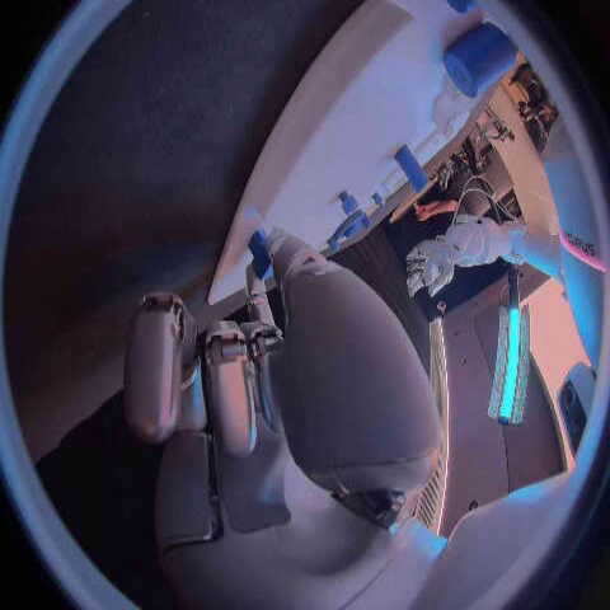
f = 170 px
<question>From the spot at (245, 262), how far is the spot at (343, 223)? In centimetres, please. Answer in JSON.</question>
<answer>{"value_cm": 18}</answer>
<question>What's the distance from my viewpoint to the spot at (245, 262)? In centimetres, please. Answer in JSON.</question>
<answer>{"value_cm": 15}</answer>
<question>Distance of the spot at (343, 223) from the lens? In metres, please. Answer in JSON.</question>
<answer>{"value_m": 0.27}</answer>
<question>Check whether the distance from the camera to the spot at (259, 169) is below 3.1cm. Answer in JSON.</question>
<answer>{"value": false}</answer>
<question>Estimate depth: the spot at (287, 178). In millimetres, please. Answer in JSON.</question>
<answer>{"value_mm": 74}</answer>
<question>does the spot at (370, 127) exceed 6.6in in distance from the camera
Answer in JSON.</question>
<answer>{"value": false}</answer>
